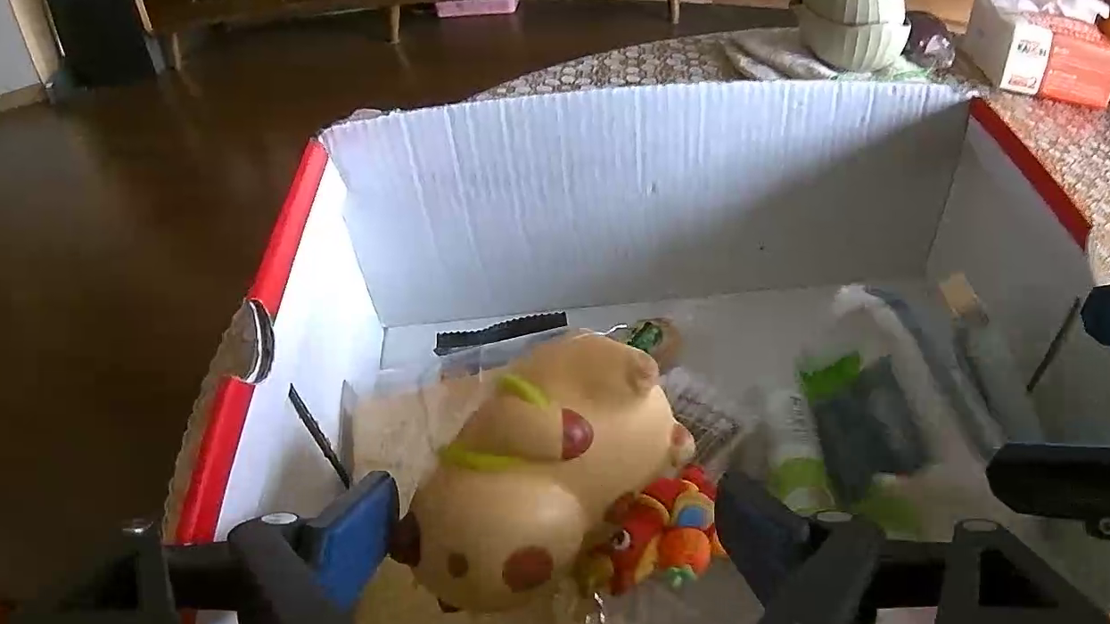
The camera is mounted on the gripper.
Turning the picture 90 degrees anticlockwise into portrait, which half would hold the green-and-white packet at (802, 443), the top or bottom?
top
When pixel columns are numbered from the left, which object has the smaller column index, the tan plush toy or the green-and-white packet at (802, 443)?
the tan plush toy
